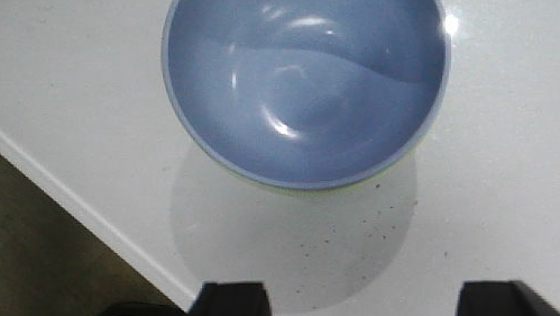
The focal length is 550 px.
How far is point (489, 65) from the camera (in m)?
0.341
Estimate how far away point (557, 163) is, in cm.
32.2
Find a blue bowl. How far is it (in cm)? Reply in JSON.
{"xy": [305, 47], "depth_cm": 32.0}
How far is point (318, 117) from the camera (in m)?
0.315
